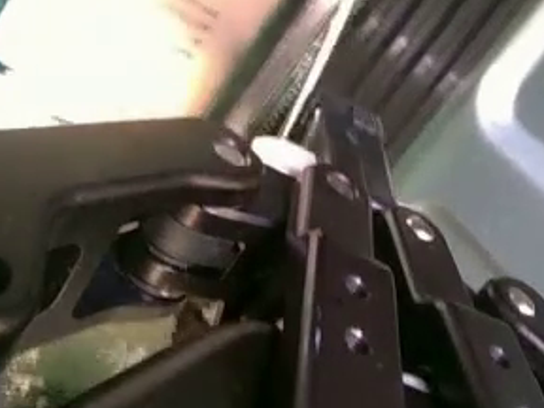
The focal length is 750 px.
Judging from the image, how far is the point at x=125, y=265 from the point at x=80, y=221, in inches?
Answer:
Somewhere around 0.7 inches.
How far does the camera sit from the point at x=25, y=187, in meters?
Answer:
About 0.083 meters.
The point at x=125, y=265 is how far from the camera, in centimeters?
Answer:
The camera is 10.6 centimeters from the point at x=125, y=265.
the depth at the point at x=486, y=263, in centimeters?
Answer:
Approximately 17.5 centimeters.
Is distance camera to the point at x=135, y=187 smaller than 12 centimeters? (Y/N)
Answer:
Y
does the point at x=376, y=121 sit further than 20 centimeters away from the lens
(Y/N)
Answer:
N
